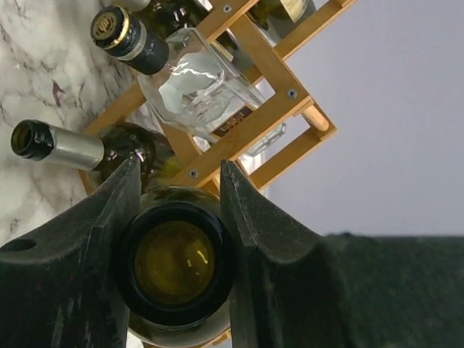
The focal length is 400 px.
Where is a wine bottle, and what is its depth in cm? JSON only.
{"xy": [194, 90], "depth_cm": 30.4}
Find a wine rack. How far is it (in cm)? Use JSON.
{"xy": [290, 100], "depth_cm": 31.2}
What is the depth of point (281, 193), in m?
0.958
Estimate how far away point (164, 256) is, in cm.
10.6
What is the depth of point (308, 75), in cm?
80.9
